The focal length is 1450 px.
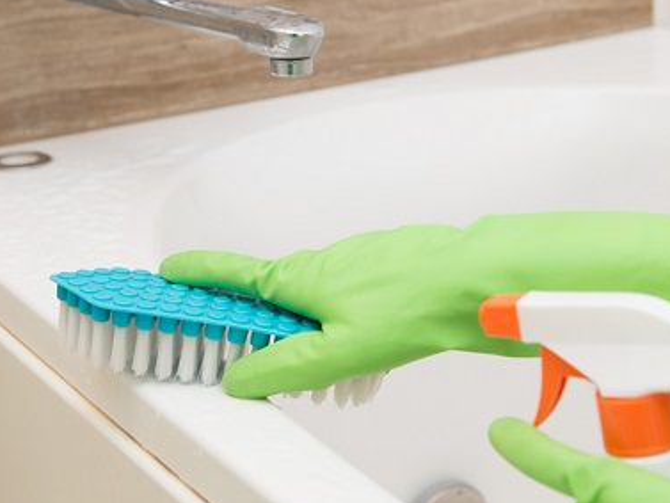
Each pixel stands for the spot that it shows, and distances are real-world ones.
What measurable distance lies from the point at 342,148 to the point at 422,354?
511 millimetres

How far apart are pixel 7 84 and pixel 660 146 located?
1.75 ft

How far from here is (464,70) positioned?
129 centimetres

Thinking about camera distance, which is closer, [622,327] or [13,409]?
[622,327]

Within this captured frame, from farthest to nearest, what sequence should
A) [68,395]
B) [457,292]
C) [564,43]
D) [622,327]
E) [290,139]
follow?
1. [564,43]
2. [290,139]
3. [68,395]
4. [457,292]
5. [622,327]

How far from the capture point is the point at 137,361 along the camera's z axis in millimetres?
686

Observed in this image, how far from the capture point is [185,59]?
1.18 m

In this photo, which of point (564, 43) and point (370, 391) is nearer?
point (370, 391)

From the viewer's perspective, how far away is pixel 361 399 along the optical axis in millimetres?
709

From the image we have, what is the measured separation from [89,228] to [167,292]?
0.75 ft

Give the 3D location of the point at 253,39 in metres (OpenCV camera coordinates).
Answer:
(-0.05, -0.12, 0.84)

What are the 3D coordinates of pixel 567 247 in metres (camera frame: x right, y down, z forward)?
(0.11, 0.00, 0.65)

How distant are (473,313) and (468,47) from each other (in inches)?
27.2

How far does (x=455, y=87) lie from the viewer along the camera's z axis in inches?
48.2

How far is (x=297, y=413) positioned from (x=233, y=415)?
0.39 metres

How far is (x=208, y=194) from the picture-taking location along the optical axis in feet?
3.47

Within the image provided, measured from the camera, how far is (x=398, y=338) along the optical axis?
661 mm

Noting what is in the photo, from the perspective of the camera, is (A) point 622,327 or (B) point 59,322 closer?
(A) point 622,327

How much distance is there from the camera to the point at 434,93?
121 cm

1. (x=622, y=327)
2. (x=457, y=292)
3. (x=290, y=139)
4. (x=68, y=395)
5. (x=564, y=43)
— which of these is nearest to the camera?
(x=622, y=327)

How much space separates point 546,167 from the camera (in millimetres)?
1205

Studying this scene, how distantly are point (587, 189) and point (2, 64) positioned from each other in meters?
0.49

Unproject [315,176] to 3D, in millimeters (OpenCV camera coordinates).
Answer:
(-15, -59, 1139)
